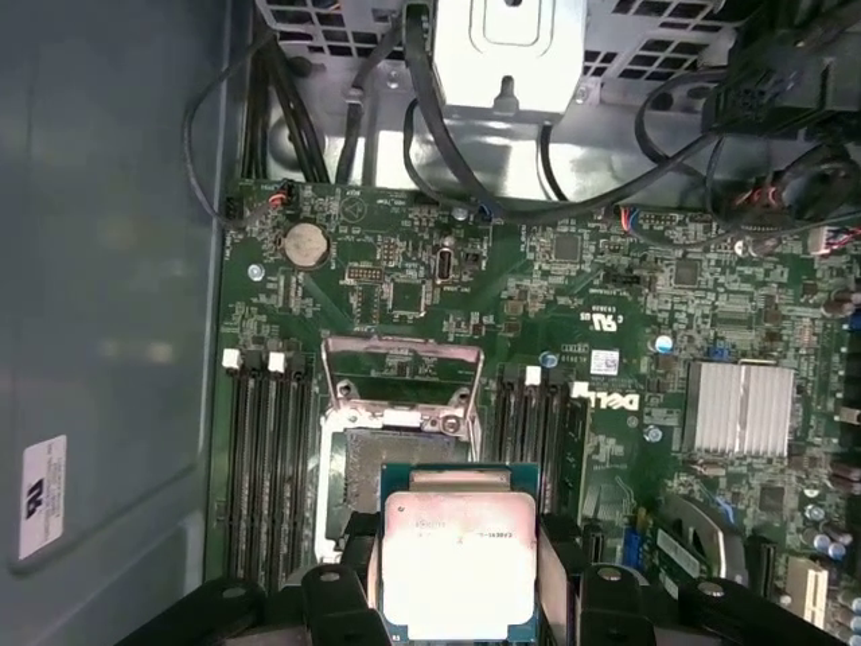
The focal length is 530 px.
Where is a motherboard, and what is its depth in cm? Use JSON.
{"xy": [667, 380], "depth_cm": 25.6}
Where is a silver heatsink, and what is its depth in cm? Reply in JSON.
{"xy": [740, 403], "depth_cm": 24.7}
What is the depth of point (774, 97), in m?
0.171
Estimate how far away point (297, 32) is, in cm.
23.7
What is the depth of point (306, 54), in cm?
25.6
